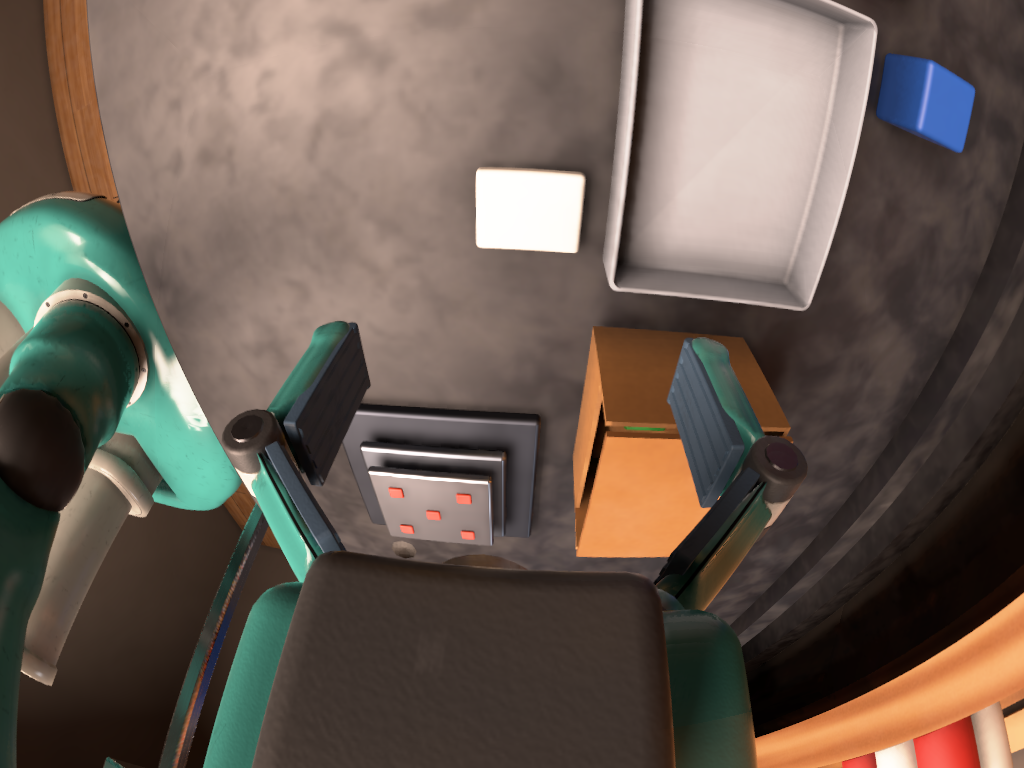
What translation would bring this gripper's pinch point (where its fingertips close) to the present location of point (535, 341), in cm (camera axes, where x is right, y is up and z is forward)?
(1.4, 2.1, 17.2)

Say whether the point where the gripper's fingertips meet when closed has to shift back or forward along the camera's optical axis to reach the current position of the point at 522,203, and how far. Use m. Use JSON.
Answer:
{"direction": "forward", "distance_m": 0.101}

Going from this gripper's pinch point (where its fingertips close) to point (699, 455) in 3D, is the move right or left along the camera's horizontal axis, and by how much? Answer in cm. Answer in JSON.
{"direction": "right", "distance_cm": 4.7}

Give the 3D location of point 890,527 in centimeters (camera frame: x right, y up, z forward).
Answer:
(65.5, -24.8, 56.8)

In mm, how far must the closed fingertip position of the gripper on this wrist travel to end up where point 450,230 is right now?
155

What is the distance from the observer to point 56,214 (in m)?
0.275

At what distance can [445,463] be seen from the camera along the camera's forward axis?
353mm

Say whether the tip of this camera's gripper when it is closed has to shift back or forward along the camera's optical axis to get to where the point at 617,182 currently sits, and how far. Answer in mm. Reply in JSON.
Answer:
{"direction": "forward", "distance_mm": 77}

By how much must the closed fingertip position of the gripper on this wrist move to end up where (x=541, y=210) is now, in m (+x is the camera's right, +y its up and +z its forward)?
(0.014, 0.089, 0.103)

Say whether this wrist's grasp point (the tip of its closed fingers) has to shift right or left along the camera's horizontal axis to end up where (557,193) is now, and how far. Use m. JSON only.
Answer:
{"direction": "right", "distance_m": 0.023}

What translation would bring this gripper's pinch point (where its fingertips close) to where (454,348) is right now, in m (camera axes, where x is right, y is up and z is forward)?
(-0.042, 0.017, 0.180)

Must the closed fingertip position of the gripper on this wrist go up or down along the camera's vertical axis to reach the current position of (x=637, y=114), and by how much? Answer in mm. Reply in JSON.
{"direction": "up", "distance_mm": 134}

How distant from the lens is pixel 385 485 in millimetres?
353

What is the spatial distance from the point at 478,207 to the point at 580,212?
2.24 inches

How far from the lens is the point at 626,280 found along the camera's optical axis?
24.6 centimetres

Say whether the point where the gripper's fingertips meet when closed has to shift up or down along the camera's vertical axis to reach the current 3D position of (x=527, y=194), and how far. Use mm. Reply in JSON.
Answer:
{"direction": "up", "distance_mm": 96}

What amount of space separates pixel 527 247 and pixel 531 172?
0.147 ft

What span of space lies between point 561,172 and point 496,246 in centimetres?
5.7

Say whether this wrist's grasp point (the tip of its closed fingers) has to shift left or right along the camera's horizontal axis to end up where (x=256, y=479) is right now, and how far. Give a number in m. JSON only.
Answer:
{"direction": "left", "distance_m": 0.061}

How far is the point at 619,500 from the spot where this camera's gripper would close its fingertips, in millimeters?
156
